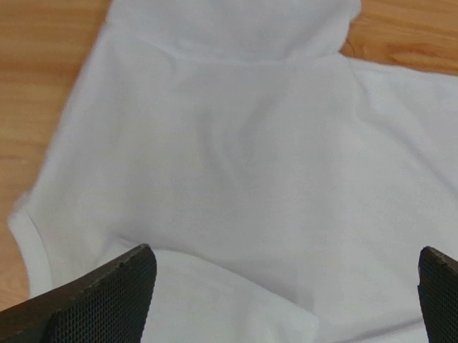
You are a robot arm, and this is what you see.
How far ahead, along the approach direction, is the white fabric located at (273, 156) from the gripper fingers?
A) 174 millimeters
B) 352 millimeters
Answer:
A) 174 millimeters
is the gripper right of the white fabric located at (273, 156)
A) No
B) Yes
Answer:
B) Yes
